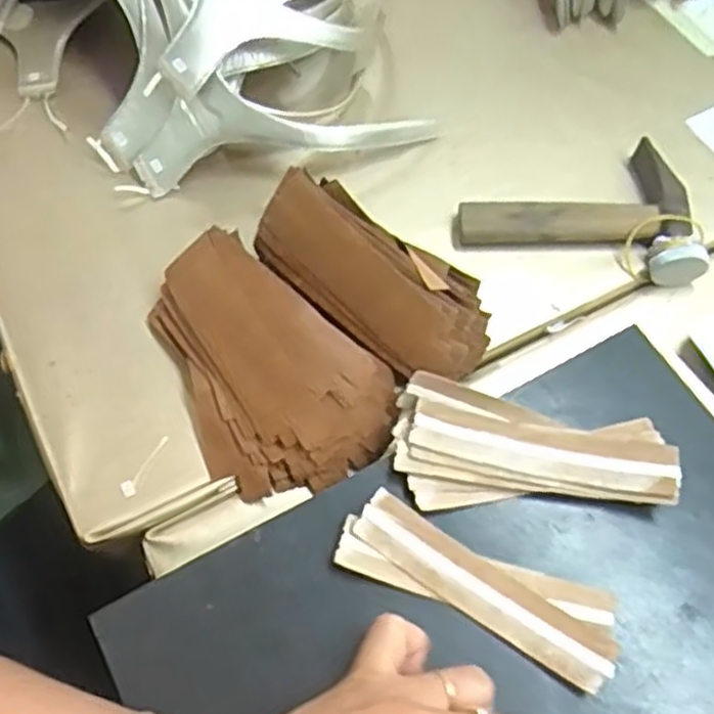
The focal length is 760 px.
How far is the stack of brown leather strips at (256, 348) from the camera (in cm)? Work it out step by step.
Opposite edges: (164, 272), (376, 458)
Physical size across the view ≈ 14.0 cm
Apparent size = √((376 - 164)² + (458 - 272)²) = 282 px
Distance from the camera = focal length × physical size / apparent size = 760 × 14.0 / 282 = 37.7 cm
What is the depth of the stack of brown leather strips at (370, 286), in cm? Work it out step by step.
Opposite edges: (265, 207), (481, 357)
Physical size across the view ≈ 13.8 cm
Apparent size = √((481 - 265)² + (357 - 207)²) = 263 px
Distance from the camera = focal length × physical size / apparent size = 760 × 13.8 / 263 = 39.9 cm
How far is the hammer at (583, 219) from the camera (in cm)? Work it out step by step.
Opposite edges: (461, 247), (673, 170)
Physical size across the view ≈ 13.0 cm
Apparent size = √((673 - 461)² + (247 - 170)²) = 226 px
Distance from the camera = focal length × physical size / apparent size = 760 × 13.0 / 226 = 43.7 cm
